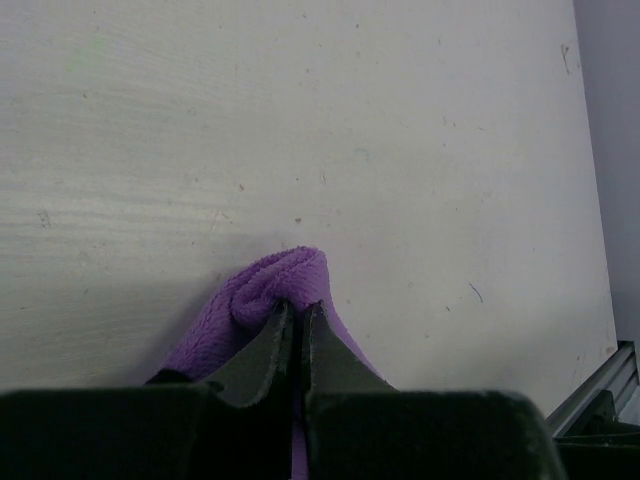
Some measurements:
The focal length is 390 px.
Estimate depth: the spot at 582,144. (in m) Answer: Roughly 0.570 m.
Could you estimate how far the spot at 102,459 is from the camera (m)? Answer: I'd estimate 0.030 m.
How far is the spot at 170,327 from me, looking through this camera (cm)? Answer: Roughly 14.2 cm.
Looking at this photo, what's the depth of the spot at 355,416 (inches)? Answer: That's 1.3 in.
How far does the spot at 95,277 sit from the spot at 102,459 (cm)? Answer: 11.4 cm
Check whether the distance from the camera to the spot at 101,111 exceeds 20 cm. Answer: no
